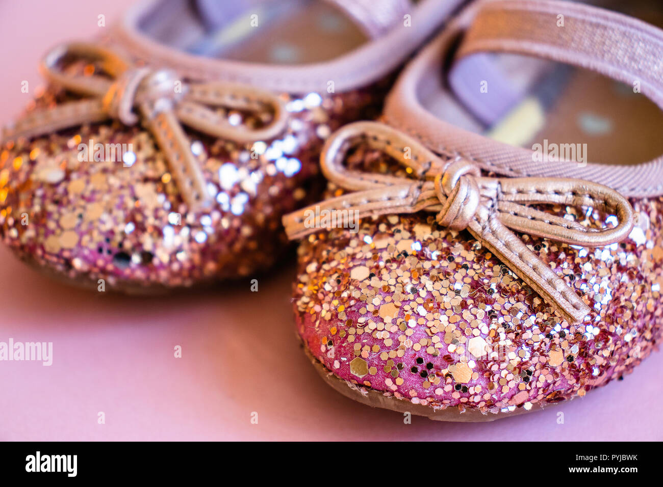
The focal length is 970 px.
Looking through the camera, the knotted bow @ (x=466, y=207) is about 14.3cm away.
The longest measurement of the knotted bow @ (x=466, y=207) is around 4.6cm.
